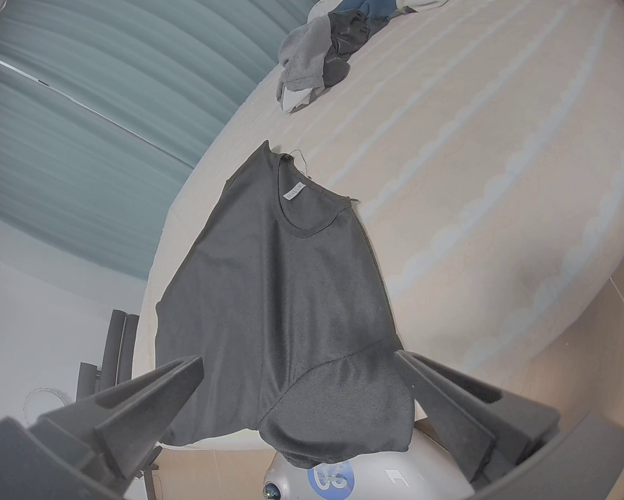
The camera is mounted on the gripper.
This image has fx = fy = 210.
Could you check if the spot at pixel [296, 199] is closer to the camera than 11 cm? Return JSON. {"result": false}
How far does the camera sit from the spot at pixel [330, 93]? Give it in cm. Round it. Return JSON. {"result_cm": 35}
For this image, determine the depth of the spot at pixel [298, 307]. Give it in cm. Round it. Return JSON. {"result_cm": 20}
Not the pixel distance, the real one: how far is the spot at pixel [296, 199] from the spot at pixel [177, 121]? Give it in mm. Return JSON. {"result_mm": 1547}
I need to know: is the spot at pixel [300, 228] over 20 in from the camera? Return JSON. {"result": false}
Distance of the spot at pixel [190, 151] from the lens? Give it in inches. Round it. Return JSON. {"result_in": 53}
